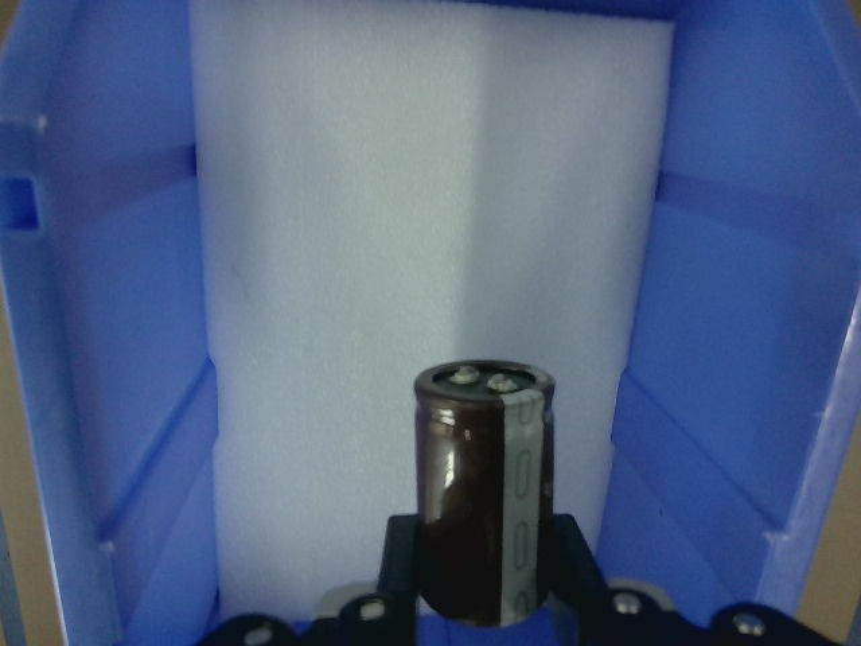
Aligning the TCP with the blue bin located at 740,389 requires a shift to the right.
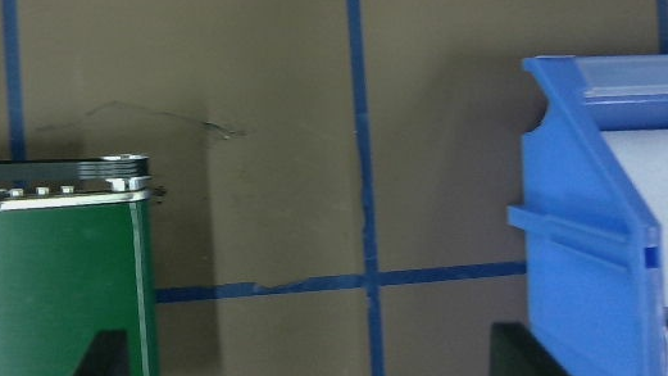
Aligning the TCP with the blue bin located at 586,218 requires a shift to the right.
